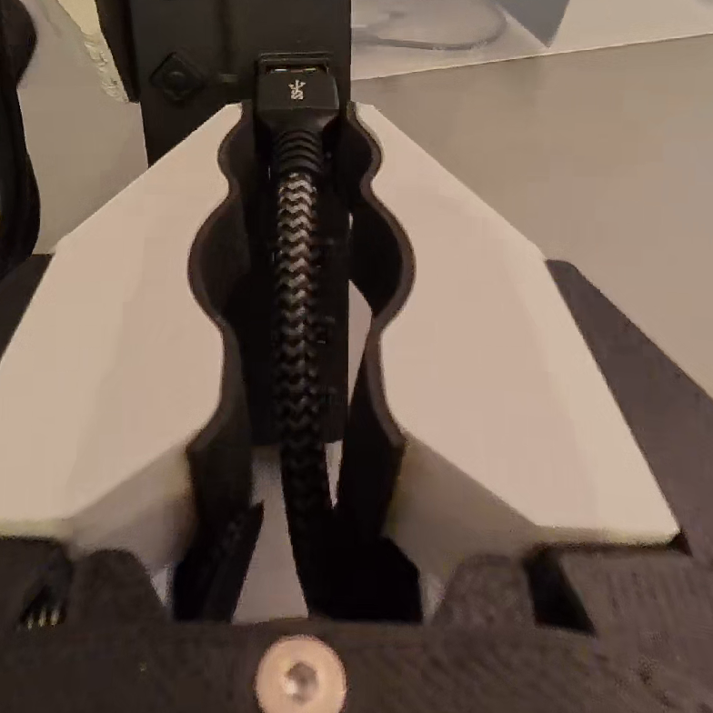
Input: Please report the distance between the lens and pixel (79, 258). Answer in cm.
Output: 9.0 cm.
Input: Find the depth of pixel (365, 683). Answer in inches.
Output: 2.2 in.
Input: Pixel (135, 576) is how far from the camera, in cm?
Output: 6.4 cm.
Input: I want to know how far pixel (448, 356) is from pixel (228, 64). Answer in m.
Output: 0.089 m.
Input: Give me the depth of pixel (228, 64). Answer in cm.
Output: 13.9 cm.
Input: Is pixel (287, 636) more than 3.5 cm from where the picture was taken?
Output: Yep.
